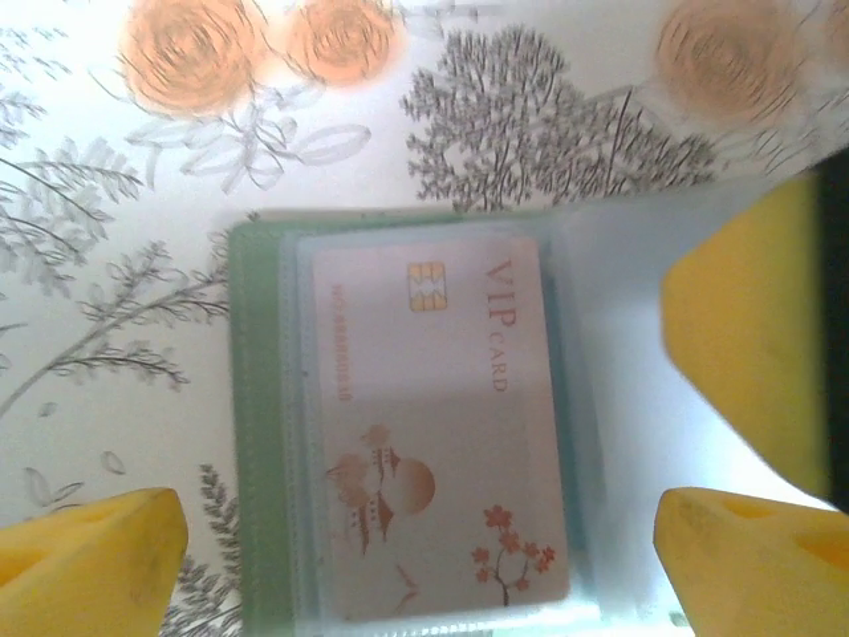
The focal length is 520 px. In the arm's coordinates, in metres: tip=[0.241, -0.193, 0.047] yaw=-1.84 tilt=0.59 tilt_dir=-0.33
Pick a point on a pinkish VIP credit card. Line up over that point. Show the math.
Pinkish VIP credit card: pixel (438, 425)
Going straight down, the gripper lands at: (434, 483)
Offset right in the image ≈ 0.001 m
Offset up in the image ≈ 0.013 m
Image right, in the arm's axes = (cos(yaw), sin(yaw)) = (cos(-1.84), sin(-1.84)) = (-0.266, -0.964)
Image up, in the arm's axes = (-sin(yaw), cos(yaw)) = (0.964, -0.266)
Move = offset right × image right + offset up × image up = 0.001 × (-0.266, -0.964) + 0.013 × (0.964, -0.266) = (0.012, -0.004) m
Goal = tip + move = (0.241, -0.193) + (0.012, -0.004) = (0.253, -0.197) m
Length of the move = √(0.012² + (-0.004)²) = 0.013 m
Lined up already (within 0.02 m)? 0.013 < 0.02, so yes
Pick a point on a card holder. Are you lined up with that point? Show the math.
Card holder: pixel (255, 438)
Going straight down, the gripper lands at: (434, 483)
Offset right in the image ≈ -0.045 m
Offset up in the image ≈ 0.009 m
Image right, in the arm's axes = (cos(yaw), sin(yaw)) = (cos(-1.84), sin(-1.84)) = (-0.266, -0.964)
Image up, in the arm's axes = (-sin(yaw), cos(yaw)) = (0.964, -0.266)
Move = offset right × image right + offset up × image up = -0.045 × (-0.266, -0.964) + 0.009 × (0.964, -0.266) = (0.021, 0.041) m
Goal = tip + move = (0.241, -0.193) + (0.021, 0.041) = (0.262, -0.152) m
Length of the move = √(0.021² + 0.041²) = 0.046 m
Lined up (within 0.02 m)? 0.046 ≥ 0.02, so no
